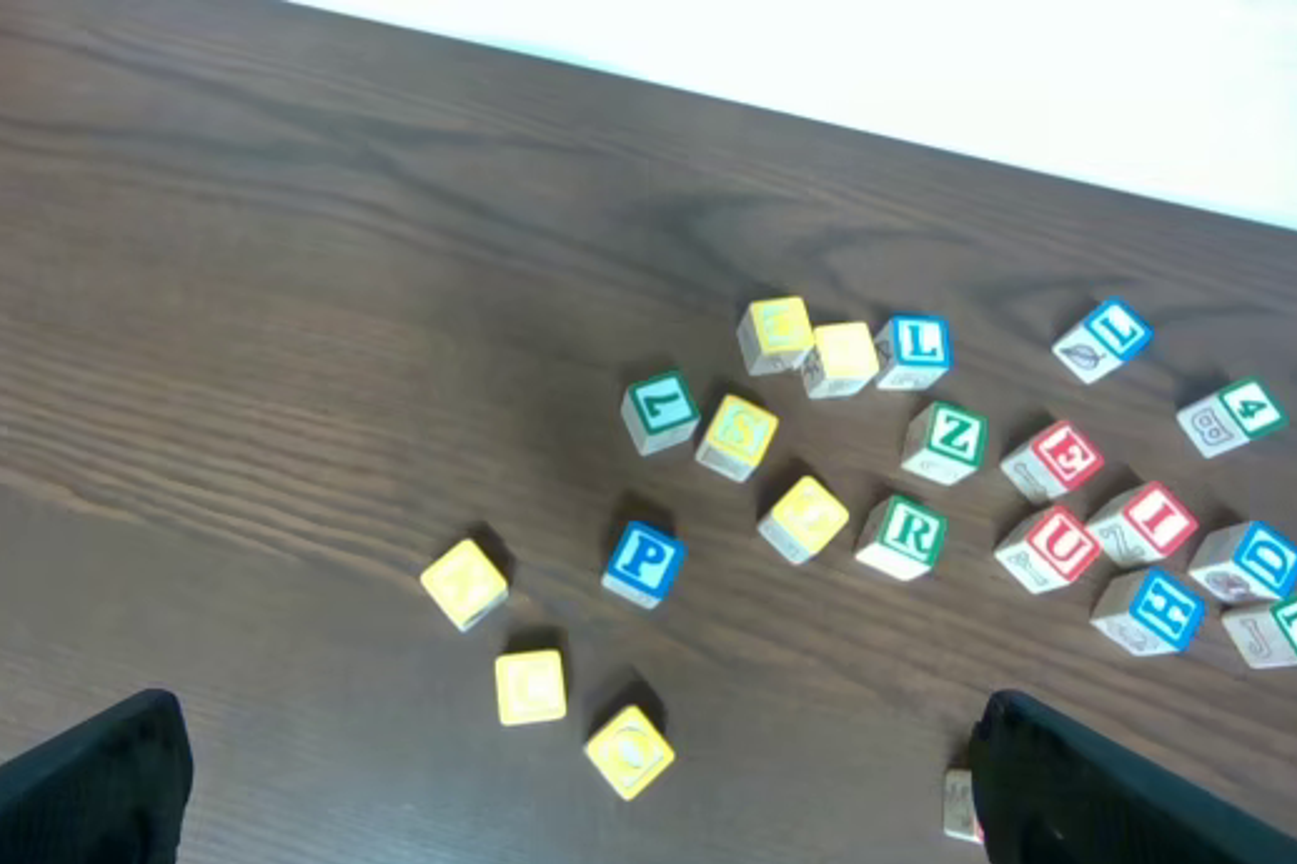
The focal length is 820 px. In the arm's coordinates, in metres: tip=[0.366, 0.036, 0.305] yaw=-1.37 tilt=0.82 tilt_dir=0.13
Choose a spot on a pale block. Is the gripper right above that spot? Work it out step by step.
Pale block: pixel (777, 329)
Spot straight below the gripper: (521, 755)
Error right in the picture ≈ 0.131 m
Error up in the picture ≈ 0.215 m
Picture right, in the arm's axes = (cos(yaw), sin(yaw)) = (cos(-1.37), sin(-1.37)) = (0.199, -0.980)
Picture up, in the arm's axes = (-sin(yaw), cos(yaw)) = (0.980, 0.199)
Move = error right × picture right + error up × picture up = 0.131 × (0.199, -0.980) + 0.215 × (0.980, 0.199) = (0.237, -0.086) m
New position = tip + move = (0.366, 0.036) + (0.237, -0.086) = (0.603, -0.050) m
Length of the move = √(0.237² + (-0.086)²) = 0.252 m
Lined up (within 0.02 m)? 0.252 ≥ 0.02, so no
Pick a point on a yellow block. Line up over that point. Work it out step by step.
Yellow block: pixel (532, 699)
Spot straight below the gripper: (521, 755)
Error right in the picture ≈ 0.004 m
Error up in the picture ≈ 0.024 m
Picture right, in the arm's axes = (cos(yaw), sin(yaw)) = (cos(-1.37), sin(-1.37)) = (0.199, -0.980)
Picture up, in the arm's axes = (-sin(yaw), cos(yaw)) = (0.980, 0.199)
Move = error right × picture right + error up × picture up = 0.004 × (0.199, -0.980) + 0.024 × (0.980, 0.199) = (0.024, 0.001) m
New position = tip + move = (0.366, 0.036) + (0.024, 0.001) = (0.390, 0.037) m
Length of the move = √(0.024² + 0.001²) = 0.024 m
Lined up before moving (within 0.02 m)? 0.024 ≥ 0.02, so no
